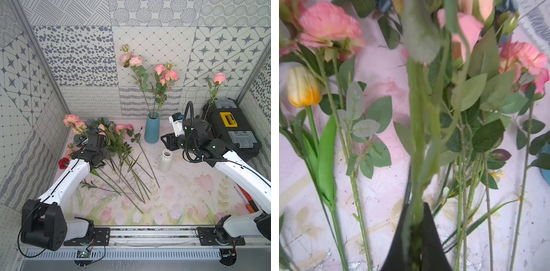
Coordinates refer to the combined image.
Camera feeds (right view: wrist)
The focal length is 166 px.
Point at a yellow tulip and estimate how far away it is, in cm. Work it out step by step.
Position in the image: (303, 86)
Edge pixels: (299, 65), (306, 106)
Apparent size = sqrt((306 - 299)**2 + (106 - 65)**2) = 42 px
Actual size ~ 4.3 cm
Depth = focal length * actual size / apparent size = 166 * 4.3 / 42 = 17.0 cm
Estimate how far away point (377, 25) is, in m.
0.249
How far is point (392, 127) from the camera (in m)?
0.240
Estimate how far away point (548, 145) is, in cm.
32.3
